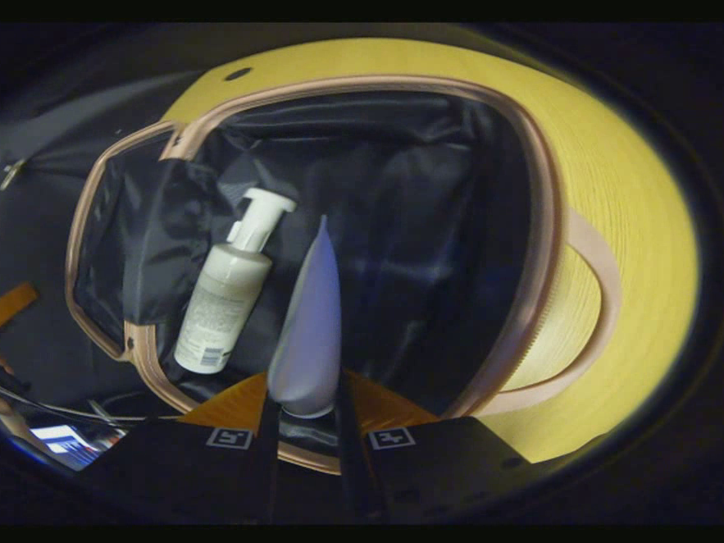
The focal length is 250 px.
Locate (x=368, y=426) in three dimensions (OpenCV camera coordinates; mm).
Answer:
(7, 71, 82)

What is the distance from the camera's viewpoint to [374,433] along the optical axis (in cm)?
7.2

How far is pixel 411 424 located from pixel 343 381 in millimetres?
54

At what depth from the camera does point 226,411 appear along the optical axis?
0.259 feet

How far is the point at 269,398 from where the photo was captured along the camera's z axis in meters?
0.099

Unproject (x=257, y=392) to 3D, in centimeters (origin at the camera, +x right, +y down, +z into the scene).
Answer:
(-5.0, 6.9, 10.3)

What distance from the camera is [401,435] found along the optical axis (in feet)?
0.231

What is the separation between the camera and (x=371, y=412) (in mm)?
95

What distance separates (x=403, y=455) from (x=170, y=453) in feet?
0.254

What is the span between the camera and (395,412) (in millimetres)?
94

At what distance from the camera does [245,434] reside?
0.062 metres

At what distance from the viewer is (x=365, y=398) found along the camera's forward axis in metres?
0.109

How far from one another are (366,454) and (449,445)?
0.100ft

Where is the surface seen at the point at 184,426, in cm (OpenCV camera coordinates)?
(-6.1, 6.5, 5.5)

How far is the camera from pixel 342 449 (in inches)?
2.69
